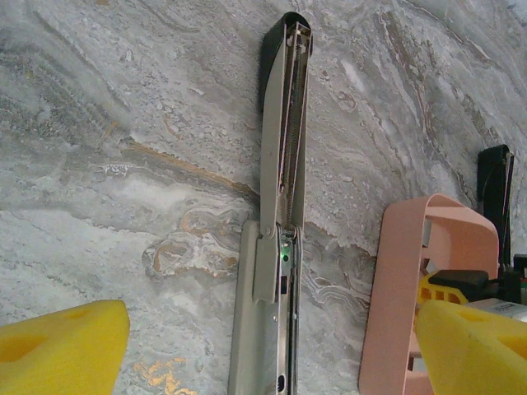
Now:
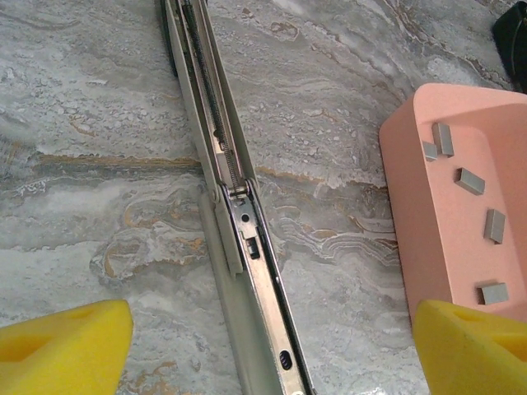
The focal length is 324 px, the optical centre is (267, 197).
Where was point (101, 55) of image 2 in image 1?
[206, 68]
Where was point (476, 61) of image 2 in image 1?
[462, 176]
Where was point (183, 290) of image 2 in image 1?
[208, 298]
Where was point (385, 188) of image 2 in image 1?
[375, 257]
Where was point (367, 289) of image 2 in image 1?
[338, 336]
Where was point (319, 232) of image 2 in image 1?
[320, 279]
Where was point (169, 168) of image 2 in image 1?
[229, 188]
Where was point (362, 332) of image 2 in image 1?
[325, 370]
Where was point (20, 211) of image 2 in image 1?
[99, 187]
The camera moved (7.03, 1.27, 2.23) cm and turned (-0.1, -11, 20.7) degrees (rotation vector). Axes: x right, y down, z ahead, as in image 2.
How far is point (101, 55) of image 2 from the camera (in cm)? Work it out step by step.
In image 1: (206, 68)
Lens distortion: small
Without the rotation = (206, 68) rotated by (0.1, 11, -20.7) degrees = (227, 89)
Disparity in x = 227 - 101 = 126 px
Pixels from centre = 227 - 267 = -40 px
Depth = (focal length · move right - pixels from centre · move ahead) / disparity = (324 · 7.03 - (-40) · 2.23) / 126 = (2277.72 - (-89.2)) / 126 = 2366.92 / 126 = 18.8 cm
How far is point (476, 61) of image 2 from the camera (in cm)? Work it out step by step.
In image 1: (462, 176)
Lens distortion: small
Without the rotation = (462, 176) rotated by (0.1, 11, -20.7) degrees = (533, 83)
Disparity in x = 533 - 476 = 57 px
Pixels from centre = 533 - 267 = 266 px
Depth = (focal length · move right - pixels from centre · move ahead) / disparity = (324 · 7.03 - 266 · 2.23) / 57 = (2277.72 - 593.18) / 57 = 1684.54 / 57 = 29.6 cm
